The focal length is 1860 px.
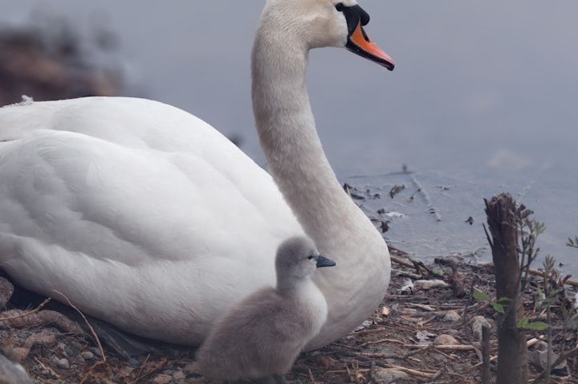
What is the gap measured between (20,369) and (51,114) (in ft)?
13.4

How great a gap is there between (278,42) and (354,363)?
177 centimetres

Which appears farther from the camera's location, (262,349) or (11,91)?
(11,91)

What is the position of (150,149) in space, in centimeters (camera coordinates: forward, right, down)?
(1061, -79, -24)

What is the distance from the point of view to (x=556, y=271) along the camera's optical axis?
12206 millimetres

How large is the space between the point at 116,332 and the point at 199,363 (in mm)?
1324

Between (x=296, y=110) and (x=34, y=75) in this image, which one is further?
(x=34, y=75)

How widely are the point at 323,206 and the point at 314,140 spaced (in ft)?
1.25

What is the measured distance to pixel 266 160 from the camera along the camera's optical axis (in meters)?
10.4

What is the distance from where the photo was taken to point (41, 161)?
408 inches

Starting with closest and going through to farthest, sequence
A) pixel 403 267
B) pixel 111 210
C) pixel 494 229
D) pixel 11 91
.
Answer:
pixel 494 229 → pixel 111 210 → pixel 403 267 → pixel 11 91

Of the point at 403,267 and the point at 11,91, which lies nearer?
the point at 403,267

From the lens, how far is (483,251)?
14602 millimetres

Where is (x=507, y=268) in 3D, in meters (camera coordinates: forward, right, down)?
(8.01, 0.94, 0.33)

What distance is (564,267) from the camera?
1427 centimetres

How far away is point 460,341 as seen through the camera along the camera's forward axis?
11.0 m

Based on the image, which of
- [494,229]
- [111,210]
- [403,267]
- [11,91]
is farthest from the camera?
[11,91]

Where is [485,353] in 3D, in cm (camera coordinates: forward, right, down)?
(803, 84, 69)

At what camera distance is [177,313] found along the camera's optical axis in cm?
967

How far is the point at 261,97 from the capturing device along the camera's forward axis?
10150 millimetres

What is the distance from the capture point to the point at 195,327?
9.76 m

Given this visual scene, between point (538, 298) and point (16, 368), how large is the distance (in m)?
4.61

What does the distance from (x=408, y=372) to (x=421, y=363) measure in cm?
44
